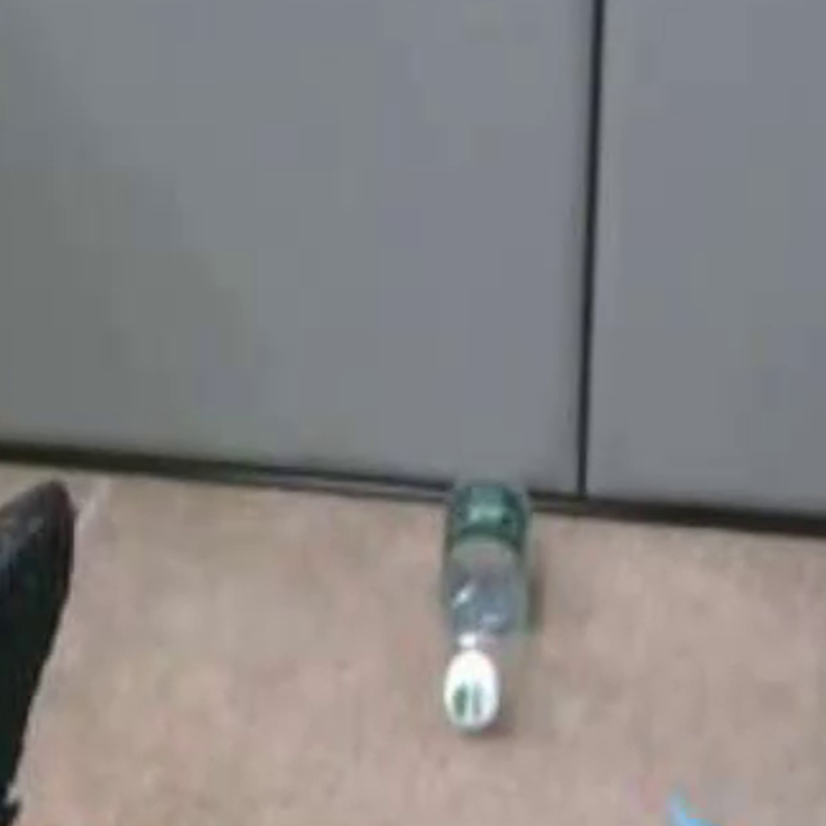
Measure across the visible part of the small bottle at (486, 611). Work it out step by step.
True size ≈ 15.0 cm
Opposite edges: (486, 483), (486, 727)
Size in pixels = 727 - 483 = 244 px
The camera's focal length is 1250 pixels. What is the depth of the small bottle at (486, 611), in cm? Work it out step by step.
Depth = focal length × true size / size in pixels = 1250 × 15.0 / 244 = 76.8 cm
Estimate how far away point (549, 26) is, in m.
0.812
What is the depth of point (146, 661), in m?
0.805
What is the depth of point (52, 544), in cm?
11.2
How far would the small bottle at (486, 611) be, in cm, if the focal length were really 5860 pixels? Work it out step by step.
Depth = focal length × true size / size in pixels = 5860 × 15.0 / 244 = 360.2 cm
